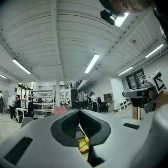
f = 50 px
Prompt: Report the depth value at point <84, 87>.
Response: 17.9 ft

Prompt: Which one is closer up, point <72, 98> or point <73, 70>?
Response: point <73, 70>

Prompt: If I'm looking through this camera, how far away is point <119, 50>?
Response: 5.6 ft

Prompt: Find the depth of point <69, 106>.
Response: 16.0 ft

Prompt: What's the camera's distance to point <74, 62>?
Response: 7.4 ft

Prompt: how far apart point <69, 106> and point <119, 50>
Response: 19.0 ft

Prompt: Quick one: depth of point <72, 60>?
Response: 6.9 ft

